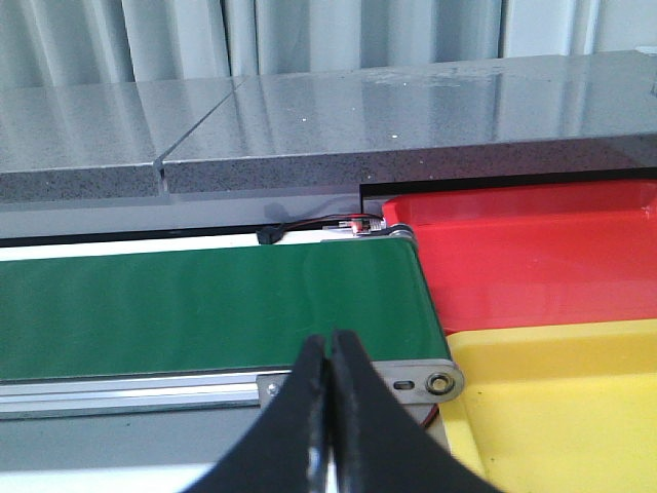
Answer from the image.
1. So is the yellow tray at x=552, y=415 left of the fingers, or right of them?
Going by the photo, right.
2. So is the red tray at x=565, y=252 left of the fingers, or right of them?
Going by the photo, right.
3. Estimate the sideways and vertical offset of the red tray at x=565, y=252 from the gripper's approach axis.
Move the gripper 24 cm right and 12 cm down.
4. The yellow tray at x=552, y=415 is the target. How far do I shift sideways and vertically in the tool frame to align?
Shift 14 cm right and 15 cm down.
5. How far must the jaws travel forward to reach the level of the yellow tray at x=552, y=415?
Roughly 16 cm.
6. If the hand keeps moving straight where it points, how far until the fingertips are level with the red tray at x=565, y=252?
The red tray at x=565, y=252: 36 cm.
